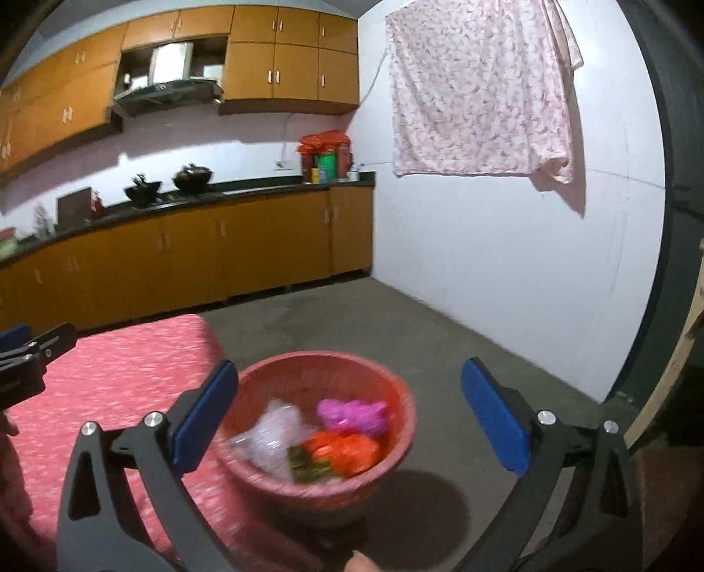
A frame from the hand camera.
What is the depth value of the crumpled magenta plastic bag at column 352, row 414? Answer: 37.3 cm
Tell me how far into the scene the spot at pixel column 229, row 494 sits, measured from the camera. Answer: 20.6 cm
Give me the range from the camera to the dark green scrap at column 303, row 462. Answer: 33.7 cm
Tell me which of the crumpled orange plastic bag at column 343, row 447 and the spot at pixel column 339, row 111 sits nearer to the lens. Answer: the crumpled orange plastic bag at column 343, row 447
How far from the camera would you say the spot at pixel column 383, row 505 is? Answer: 56.4 cm
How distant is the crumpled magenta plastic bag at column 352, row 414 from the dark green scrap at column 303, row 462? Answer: 10.7 cm
